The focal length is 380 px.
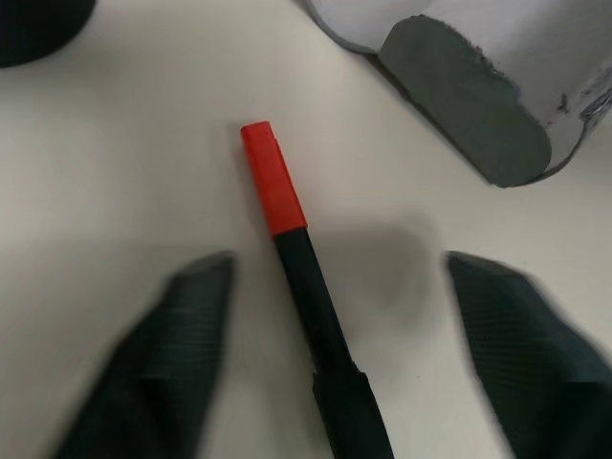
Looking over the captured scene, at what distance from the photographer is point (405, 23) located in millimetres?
110

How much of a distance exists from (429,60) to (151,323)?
10.4 cm

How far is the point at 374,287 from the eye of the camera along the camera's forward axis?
0.107 meters

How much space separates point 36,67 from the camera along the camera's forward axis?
0.114 meters

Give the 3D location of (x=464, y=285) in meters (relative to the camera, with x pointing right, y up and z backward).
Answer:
(0.039, -0.013, -0.092)

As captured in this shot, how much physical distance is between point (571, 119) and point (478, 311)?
63 millimetres

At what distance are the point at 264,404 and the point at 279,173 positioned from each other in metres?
0.062

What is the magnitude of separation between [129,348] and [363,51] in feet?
0.380

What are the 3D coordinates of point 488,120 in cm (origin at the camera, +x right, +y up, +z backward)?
(5.4, 3.3, -11.2)

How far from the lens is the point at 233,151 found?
113 millimetres

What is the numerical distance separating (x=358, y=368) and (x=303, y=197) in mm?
50

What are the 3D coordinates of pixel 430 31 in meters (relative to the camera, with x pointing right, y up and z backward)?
(0.035, 0.056, -0.105)

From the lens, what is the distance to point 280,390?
9.7 centimetres

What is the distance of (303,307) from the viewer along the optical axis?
99 mm

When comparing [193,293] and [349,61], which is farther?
[349,61]

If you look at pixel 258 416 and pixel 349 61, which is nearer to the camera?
pixel 258 416

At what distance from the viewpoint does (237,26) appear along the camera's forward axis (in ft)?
0.413

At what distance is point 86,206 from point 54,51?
5.3 cm

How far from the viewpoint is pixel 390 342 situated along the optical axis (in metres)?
0.102

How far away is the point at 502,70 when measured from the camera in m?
0.114
